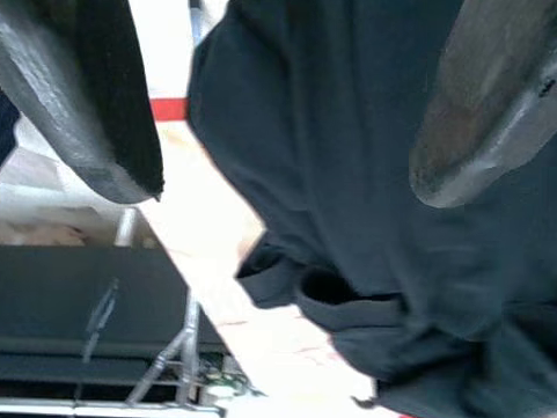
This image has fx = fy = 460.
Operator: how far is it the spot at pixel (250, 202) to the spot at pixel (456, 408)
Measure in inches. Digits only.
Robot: 8.1
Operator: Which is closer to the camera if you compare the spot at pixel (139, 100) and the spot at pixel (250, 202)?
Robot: spot at pixel (139, 100)
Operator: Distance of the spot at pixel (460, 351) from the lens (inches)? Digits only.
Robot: 12.1
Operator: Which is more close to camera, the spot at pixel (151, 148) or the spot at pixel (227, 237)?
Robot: spot at pixel (151, 148)
